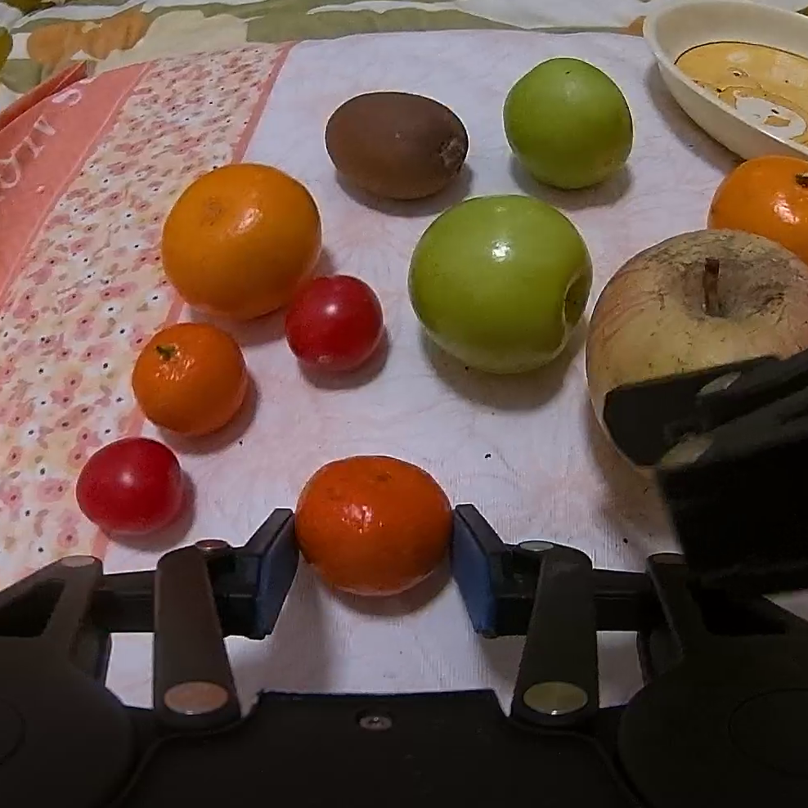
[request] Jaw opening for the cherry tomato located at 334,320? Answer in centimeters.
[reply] Around 3.1 cm across.
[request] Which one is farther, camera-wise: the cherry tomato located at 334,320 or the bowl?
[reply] The bowl, it's more distant.
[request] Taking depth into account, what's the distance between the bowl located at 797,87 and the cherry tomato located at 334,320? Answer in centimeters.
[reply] It comes to 31.2 cm.
